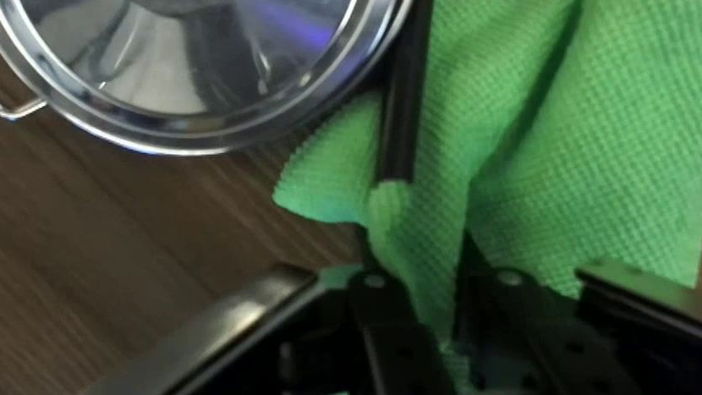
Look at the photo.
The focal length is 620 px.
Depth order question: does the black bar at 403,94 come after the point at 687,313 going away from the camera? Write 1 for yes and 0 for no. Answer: 1
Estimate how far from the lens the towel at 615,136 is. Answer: 14.9 cm
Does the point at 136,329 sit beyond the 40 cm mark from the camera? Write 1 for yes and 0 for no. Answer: 0
